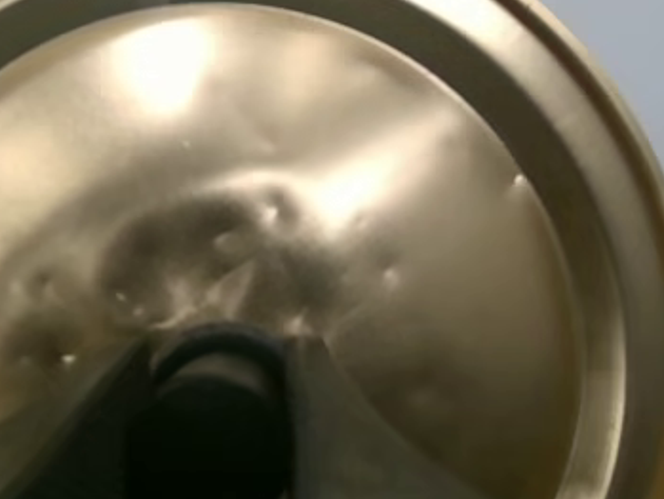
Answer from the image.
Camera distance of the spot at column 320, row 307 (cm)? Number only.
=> 14.2
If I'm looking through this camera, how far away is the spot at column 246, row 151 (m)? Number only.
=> 0.139
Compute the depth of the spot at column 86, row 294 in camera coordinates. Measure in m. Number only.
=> 0.138
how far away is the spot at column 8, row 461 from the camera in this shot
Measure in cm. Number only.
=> 8.1
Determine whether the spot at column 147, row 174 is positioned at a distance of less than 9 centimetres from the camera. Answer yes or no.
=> no
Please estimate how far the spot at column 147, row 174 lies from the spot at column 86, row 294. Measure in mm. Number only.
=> 25
